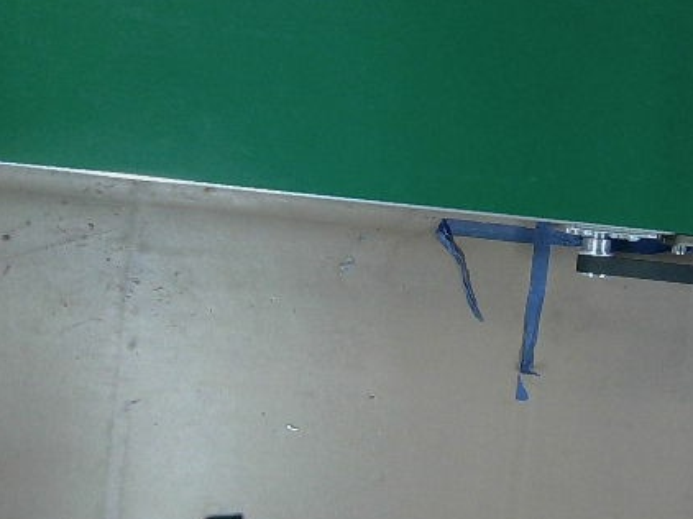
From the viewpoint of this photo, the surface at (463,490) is 0.47 m away.
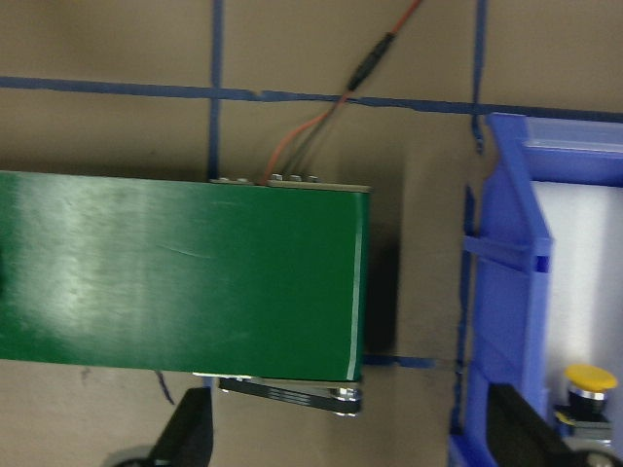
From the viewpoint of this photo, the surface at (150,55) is 0.41 m away.
